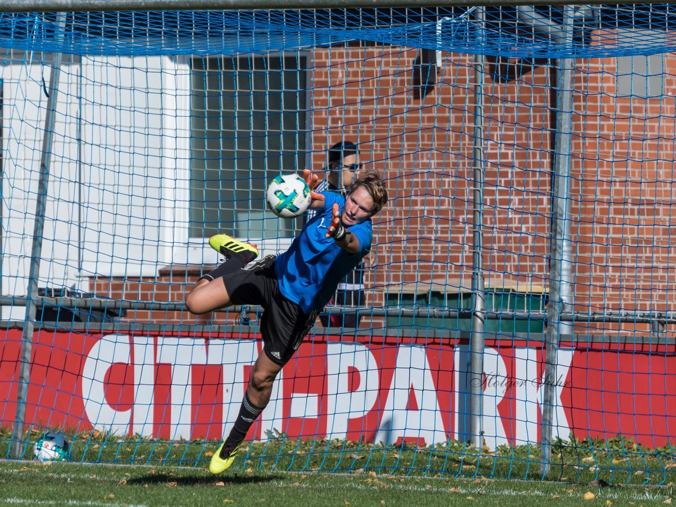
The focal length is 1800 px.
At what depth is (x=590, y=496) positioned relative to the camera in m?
11.2

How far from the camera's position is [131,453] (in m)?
14.3

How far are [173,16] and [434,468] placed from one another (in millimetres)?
4234

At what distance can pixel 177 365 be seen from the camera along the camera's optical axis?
15376mm

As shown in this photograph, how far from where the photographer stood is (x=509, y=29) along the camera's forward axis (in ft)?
49.0

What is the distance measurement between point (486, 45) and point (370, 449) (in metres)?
3.37

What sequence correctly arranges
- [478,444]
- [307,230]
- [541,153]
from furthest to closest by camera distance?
1. [541,153]
2. [478,444]
3. [307,230]

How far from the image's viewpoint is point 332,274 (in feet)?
37.9

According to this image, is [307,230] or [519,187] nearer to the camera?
[307,230]

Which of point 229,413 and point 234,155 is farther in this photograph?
point 234,155

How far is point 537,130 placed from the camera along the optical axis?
749 inches

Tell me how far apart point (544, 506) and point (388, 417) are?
14.2 feet

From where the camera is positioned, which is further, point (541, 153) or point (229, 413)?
point (541, 153)

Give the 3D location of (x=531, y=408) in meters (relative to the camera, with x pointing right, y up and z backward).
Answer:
(1.56, -1.25, -14.55)

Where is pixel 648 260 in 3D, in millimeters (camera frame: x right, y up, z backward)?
(3186, -70, -18484)

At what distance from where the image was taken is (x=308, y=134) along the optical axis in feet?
64.3

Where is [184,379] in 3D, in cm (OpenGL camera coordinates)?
(-131, -107, -1535)

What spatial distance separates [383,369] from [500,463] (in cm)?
147

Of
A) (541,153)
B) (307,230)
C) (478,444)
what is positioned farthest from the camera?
(541,153)

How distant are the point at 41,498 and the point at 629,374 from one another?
5.66m

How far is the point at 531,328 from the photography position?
16180mm

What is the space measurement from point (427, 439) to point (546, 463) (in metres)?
1.75

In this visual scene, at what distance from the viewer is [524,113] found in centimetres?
1862
